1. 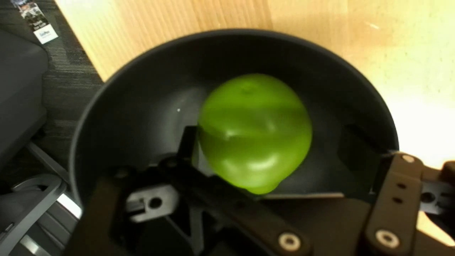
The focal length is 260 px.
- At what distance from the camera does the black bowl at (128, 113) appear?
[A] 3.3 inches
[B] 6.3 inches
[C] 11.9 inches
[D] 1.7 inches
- B
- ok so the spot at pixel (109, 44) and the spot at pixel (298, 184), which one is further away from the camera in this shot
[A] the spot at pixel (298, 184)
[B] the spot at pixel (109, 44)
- A
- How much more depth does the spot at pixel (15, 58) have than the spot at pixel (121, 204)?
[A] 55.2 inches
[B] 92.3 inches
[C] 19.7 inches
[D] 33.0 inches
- D
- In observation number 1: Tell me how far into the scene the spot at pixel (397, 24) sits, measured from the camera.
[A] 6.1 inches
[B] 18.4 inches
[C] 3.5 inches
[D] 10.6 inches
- A
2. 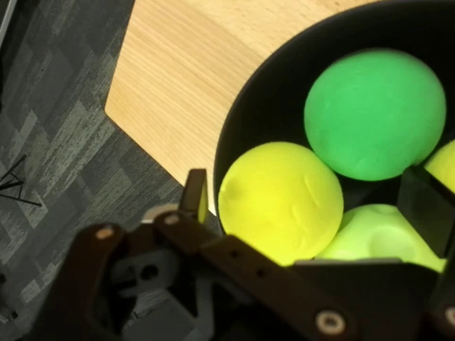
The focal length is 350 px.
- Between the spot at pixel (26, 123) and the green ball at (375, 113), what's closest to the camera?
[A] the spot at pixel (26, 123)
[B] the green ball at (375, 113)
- B
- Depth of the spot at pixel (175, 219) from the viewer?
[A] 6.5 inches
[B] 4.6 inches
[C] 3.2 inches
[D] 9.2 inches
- B
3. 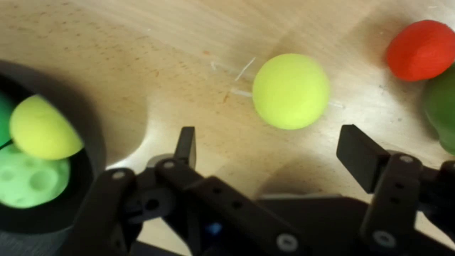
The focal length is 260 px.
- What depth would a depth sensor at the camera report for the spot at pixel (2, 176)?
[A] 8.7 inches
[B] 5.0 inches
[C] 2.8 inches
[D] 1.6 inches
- A
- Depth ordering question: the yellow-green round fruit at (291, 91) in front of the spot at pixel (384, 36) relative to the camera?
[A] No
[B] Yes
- B
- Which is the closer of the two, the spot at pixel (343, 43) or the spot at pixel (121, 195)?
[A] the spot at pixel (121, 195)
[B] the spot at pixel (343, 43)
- A
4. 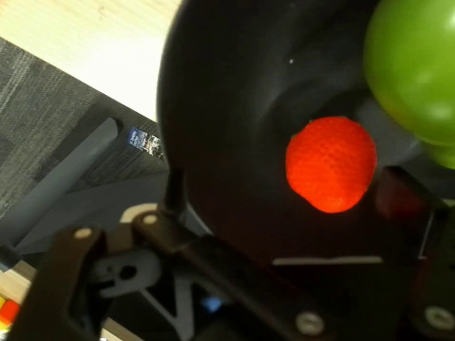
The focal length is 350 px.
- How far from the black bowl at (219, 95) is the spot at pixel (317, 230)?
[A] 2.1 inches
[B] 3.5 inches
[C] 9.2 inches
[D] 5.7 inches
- B
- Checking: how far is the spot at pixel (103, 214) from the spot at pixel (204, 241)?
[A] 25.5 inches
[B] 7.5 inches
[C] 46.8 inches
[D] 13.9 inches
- C
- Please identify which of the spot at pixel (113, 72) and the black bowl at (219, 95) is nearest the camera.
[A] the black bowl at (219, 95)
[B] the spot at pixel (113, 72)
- A
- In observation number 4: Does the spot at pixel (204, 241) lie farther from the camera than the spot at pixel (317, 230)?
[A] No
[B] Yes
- A
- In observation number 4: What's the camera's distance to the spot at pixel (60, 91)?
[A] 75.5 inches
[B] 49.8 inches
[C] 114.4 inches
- B
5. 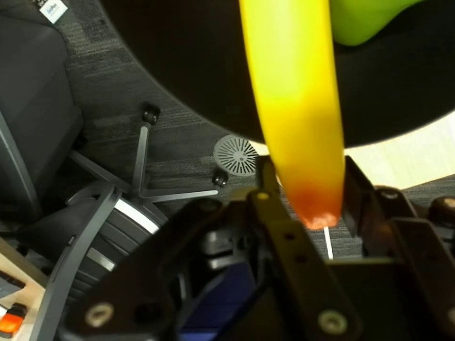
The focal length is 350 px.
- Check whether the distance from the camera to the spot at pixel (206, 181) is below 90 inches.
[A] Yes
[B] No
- A
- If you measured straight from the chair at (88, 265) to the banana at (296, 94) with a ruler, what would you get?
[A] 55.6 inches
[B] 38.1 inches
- B
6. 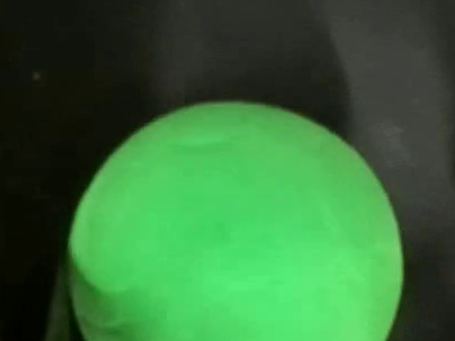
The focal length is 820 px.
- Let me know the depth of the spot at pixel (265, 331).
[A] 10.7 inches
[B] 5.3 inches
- B
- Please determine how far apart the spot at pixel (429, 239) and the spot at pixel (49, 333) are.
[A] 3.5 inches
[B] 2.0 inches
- A
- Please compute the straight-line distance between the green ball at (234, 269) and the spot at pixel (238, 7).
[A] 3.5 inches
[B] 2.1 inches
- B
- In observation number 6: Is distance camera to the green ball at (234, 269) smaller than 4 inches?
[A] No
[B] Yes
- A
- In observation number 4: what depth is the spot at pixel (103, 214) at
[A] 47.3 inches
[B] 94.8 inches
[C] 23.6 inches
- A
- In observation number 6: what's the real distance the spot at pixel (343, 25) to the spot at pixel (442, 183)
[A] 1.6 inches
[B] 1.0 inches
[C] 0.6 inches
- A
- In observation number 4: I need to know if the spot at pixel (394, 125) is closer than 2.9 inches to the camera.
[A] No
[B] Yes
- A
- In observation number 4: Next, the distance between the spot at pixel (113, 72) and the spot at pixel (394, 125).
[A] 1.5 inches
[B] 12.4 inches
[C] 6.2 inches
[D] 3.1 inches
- C
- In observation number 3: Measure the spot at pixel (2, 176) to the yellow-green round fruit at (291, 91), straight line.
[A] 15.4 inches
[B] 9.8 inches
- B
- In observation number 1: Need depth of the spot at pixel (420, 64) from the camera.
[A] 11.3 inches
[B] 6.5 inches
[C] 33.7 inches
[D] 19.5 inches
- B
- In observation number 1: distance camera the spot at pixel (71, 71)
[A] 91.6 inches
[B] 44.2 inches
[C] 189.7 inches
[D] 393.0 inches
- B
